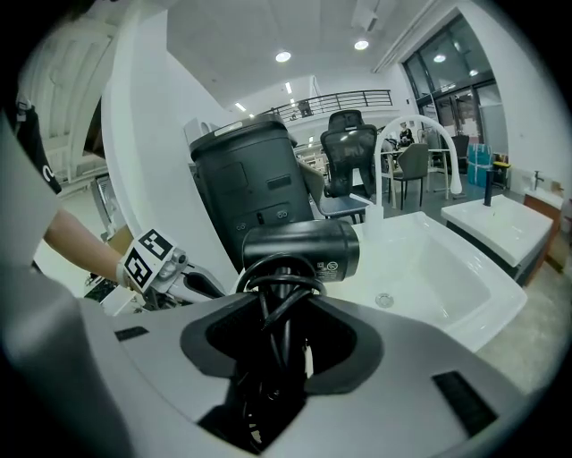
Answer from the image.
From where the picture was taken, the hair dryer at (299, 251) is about 4.5 in away.
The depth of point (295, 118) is 173.7 in.
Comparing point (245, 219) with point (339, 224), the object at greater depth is point (245, 219).
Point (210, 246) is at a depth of 23.7 in.
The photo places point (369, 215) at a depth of 14.5 in.
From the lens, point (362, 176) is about 43.0 in away.
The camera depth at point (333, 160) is 43.2 in.
